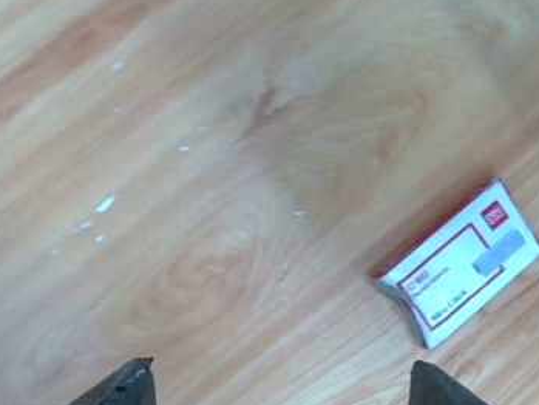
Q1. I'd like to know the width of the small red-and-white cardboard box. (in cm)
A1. The physical width of the small red-and-white cardboard box comes out to 3.8 centimeters.

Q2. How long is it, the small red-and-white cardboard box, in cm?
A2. The maximum extent of the small red-and-white cardboard box is roughly 6.5 centimeters.

